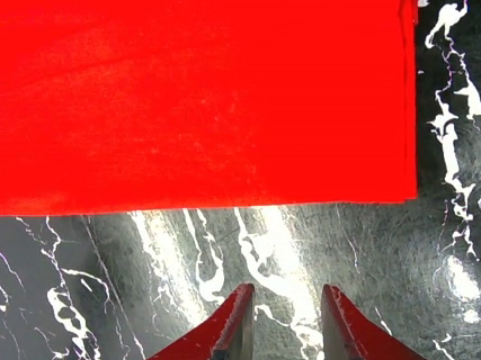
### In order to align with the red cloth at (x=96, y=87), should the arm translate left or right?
Left

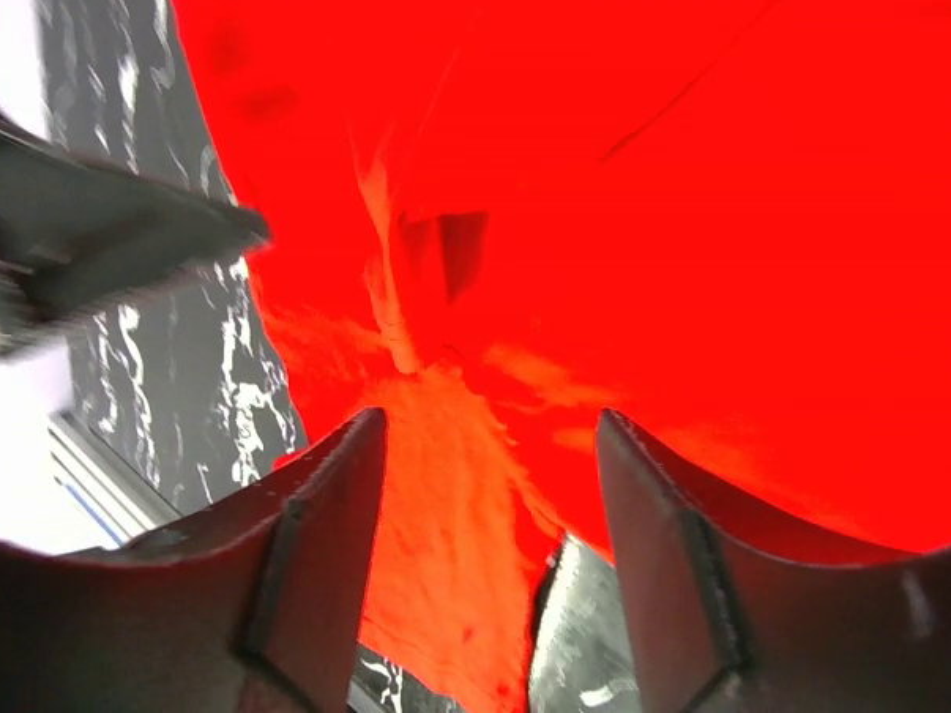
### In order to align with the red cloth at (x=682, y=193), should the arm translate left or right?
Right

